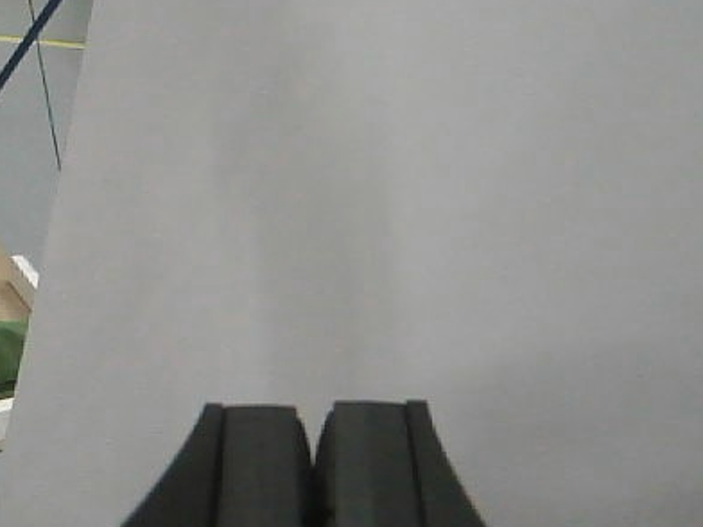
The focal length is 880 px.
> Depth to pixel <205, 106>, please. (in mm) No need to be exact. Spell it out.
five hundred sixty-seven millimetres
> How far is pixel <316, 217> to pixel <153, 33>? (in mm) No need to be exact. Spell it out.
one hundred eighty-eight millimetres
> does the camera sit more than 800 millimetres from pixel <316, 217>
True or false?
false
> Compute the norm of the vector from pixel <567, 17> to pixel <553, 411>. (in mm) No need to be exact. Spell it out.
one hundred seventy-seven millimetres
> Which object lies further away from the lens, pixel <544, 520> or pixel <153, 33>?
pixel <153, 33>
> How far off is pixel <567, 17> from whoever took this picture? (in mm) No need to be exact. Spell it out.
three hundred eighty-seven millimetres
